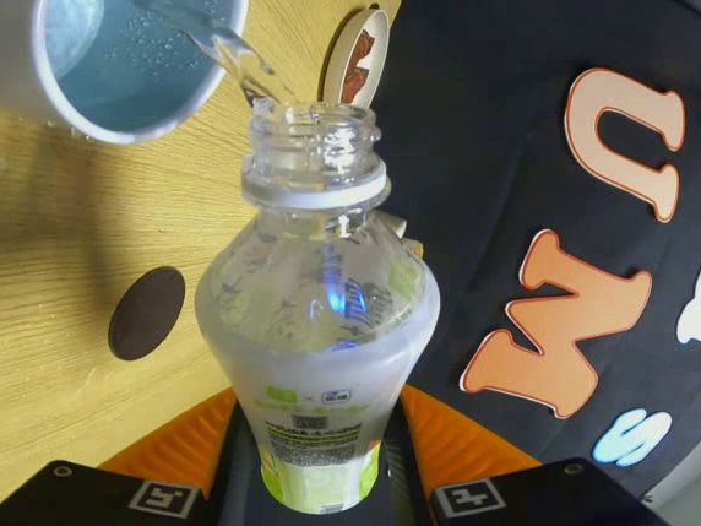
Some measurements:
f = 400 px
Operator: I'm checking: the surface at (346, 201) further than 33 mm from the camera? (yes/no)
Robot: Yes
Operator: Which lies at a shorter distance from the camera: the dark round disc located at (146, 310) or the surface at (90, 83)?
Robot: The surface at (90, 83)
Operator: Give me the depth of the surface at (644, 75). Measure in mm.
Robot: 610 mm
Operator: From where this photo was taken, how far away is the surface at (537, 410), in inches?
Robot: 27.5 in
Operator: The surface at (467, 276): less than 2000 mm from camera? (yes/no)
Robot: Yes
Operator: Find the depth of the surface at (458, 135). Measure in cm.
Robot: 67.5 cm
